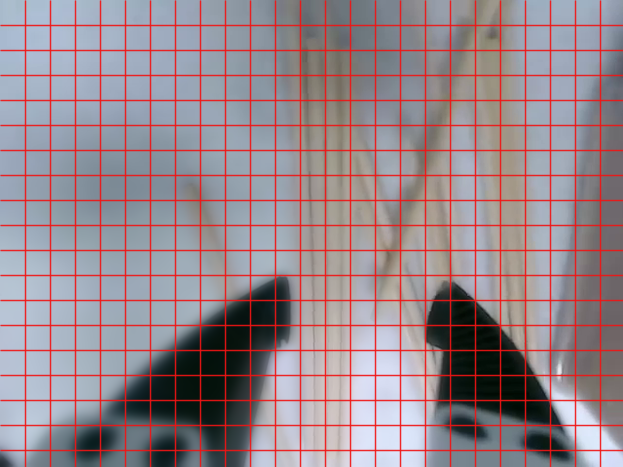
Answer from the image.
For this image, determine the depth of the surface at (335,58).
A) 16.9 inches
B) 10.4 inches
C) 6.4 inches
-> C) 6.4 inches
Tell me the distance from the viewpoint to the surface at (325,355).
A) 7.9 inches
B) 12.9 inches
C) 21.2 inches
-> A) 7.9 inches
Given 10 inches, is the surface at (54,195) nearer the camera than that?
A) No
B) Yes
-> B) Yes
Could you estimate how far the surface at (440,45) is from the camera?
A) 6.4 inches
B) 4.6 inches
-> A) 6.4 inches
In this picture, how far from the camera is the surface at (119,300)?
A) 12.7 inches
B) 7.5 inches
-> B) 7.5 inches
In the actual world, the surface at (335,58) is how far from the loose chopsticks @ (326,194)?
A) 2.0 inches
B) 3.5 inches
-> A) 2.0 inches
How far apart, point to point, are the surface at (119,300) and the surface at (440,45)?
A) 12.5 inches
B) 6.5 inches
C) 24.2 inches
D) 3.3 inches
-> B) 6.5 inches
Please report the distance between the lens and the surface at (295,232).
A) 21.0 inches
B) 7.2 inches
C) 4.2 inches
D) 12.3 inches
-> B) 7.2 inches
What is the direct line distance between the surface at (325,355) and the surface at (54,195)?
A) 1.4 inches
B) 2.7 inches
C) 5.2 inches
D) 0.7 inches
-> C) 5.2 inches
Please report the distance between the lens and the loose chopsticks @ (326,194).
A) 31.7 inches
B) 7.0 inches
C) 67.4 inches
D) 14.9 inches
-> B) 7.0 inches
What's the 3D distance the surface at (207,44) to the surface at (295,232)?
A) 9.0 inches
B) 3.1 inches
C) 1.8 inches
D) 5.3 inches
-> B) 3.1 inches
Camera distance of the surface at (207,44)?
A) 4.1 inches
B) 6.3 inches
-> B) 6.3 inches
